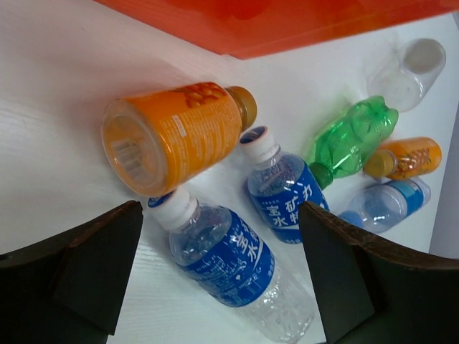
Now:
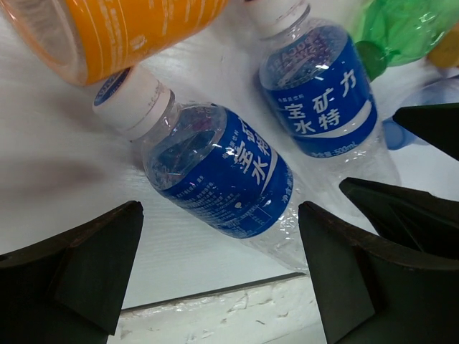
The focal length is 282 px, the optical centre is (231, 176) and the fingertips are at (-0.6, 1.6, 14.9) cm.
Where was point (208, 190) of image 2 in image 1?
[218, 266]
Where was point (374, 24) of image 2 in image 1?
[322, 149]
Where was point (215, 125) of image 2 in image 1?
[224, 221]
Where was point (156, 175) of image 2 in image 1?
[182, 255]
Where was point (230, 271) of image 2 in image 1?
out of view
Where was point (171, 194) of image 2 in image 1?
[191, 269]
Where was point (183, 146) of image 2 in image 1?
[203, 235]
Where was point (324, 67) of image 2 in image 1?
[292, 182]
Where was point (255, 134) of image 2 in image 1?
[248, 227]
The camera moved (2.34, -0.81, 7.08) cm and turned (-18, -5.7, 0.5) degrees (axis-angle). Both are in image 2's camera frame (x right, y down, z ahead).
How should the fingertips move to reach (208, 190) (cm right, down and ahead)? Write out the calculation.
In image 1: (218, 266)
Lens distortion: small
With the camera's turn undone = (218, 266) rotated by (18, 5.7, -0.5) degrees = (247, 174)
Parallax in x = 247 − 208 = 39 px
Pixels from centre = 247 − 231 = 16 px
Depth = (focal length × move right − pixels from centre × move ahead) ÷ parallax = (282 × 2.34 − 16 × 7.08) ÷ 39 = (659.88 − 113.28) ÷ 39 = 546.6 ÷ 39 = 14.0 cm
Right of the camera = (x − centre x) × depth ÷ focal length = (208 − 231) × 14.0 ÷ 282 = -1.1 cm
Down from the camera = (y − centre y) × depth ÷ focal length = (190 − 176) × 14.0 ÷ 282 = 0.7 cm
Offset = (right, down, depth) − fingertips = (-1.1, 0.7, 14.0) − (-0.6, 1.6, 14.9) = (-0.5, -0.9, -0.9) cm
Would the fingertips close on that exact spot? maybe
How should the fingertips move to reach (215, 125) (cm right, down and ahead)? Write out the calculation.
In image 1: (224, 221)
Lens distortion: small
With the camera's turn undone = (224, 221) rotated by (18, 5.7, -0.5) degrees = (252, 132)
Parallax in x = 252 − 215 = 37 px
Pixels from centre = 252 − 231 = 21 px
Depth = (focal length × move right − pixels from centre × move ahead) ÷ parallax = (282 × 2.34 − 21 × 7.08) ÷ 37 = (659.88 − 148.68) ÷ 37 = 511.2 ÷ 37 = 13.8 cm
Right of the camera = (x − centre x) × depth ÷ focal length = (215 − 231) × 13.8 ÷ 282 = -0.8 cm
Down from the camera = (y − centre y) × depth ÷ focal length = (125 − 176) × 13.8 ÷ 282 = -2.5 cm
Offset = (right, down, depth) − fingertips = (-0.8, -2.5, 13.8) − (-0.6, 1.6, 14.9) = (-0.2, -4.1, -1.1) cm
Would the fingertips close on that exact spot? no
